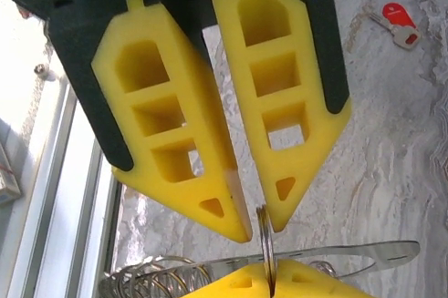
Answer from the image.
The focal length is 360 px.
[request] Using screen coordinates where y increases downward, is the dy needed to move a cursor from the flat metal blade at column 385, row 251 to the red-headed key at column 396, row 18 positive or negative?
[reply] Negative.
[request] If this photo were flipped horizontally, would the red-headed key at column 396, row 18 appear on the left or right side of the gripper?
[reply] Left.
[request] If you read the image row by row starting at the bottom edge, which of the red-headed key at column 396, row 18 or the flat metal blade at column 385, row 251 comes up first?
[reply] The flat metal blade.
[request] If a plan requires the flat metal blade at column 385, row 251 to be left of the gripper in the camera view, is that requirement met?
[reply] No.
